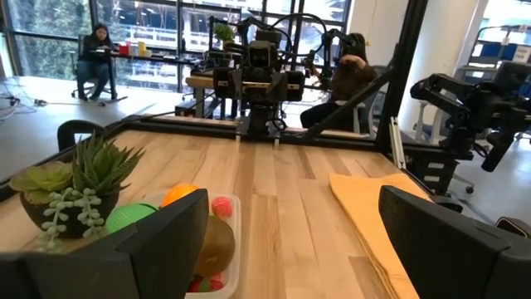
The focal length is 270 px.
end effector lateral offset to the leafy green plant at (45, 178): 27 cm left
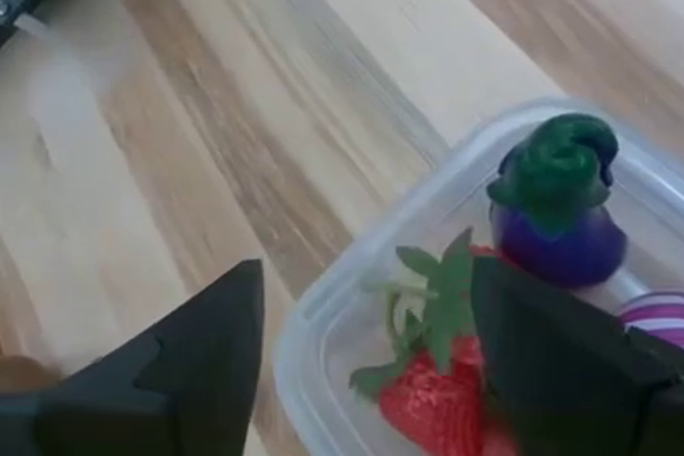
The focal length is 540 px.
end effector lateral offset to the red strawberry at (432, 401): 2 cm right
